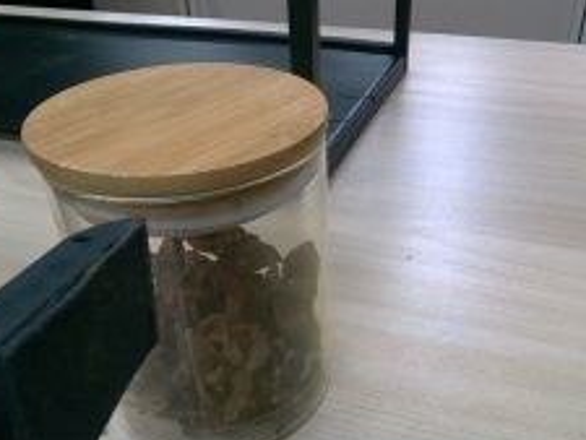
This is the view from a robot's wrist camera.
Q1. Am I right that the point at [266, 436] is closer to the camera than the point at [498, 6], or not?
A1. Yes

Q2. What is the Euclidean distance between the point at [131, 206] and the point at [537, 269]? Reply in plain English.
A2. Somewhere around 16.3 centimetres.

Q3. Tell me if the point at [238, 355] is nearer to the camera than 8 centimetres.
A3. No

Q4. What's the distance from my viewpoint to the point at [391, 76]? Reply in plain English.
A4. I'd estimate 38.1 centimetres.

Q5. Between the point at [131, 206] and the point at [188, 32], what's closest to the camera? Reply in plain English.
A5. That would be the point at [131, 206].

